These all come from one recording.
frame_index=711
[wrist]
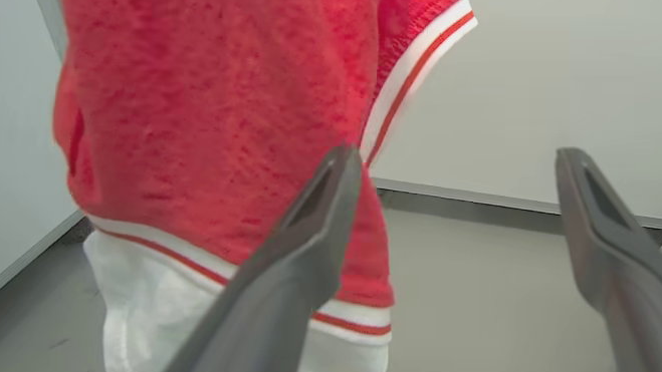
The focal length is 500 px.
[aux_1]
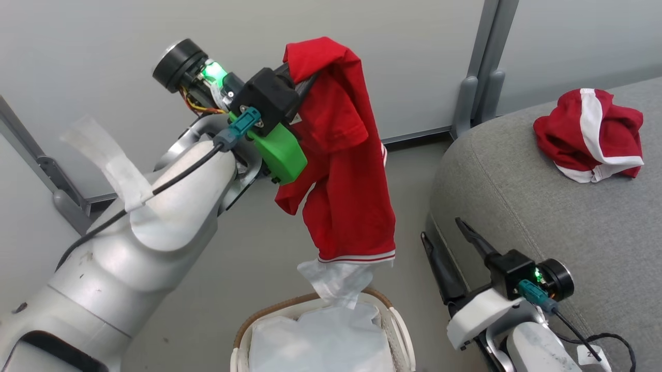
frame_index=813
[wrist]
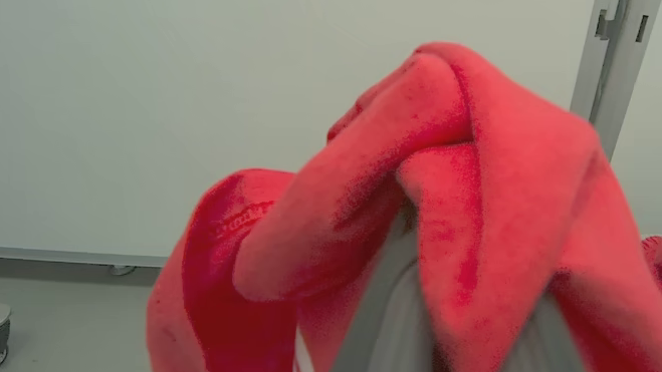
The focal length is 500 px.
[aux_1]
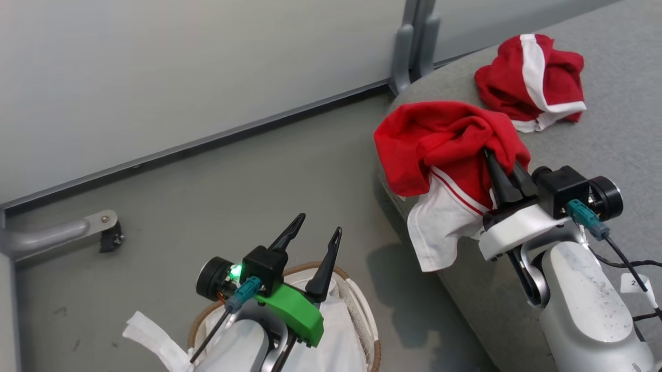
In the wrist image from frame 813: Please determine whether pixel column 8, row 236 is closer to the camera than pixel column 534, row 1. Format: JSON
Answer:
{"result": false}
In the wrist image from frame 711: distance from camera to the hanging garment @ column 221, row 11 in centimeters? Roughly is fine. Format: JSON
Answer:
{"result_cm": 14}
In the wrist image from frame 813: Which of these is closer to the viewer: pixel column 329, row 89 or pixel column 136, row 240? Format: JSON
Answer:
{"result": "pixel column 329, row 89"}
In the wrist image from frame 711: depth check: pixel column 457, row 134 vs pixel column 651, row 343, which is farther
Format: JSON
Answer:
{"result": "pixel column 457, row 134"}
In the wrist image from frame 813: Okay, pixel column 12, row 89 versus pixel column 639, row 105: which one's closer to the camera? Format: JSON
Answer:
{"result": "pixel column 639, row 105"}
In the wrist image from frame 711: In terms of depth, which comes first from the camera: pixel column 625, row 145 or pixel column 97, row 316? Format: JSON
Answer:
{"result": "pixel column 625, row 145"}
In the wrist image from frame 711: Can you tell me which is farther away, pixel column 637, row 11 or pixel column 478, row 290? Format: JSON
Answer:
{"result": "pixel column 478, row 290"}
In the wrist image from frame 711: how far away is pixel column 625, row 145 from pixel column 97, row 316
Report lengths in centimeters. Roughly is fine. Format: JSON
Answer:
{"result_cm": 76}
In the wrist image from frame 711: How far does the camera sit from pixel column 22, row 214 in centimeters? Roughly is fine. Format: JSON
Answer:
{"result_cm": 73}
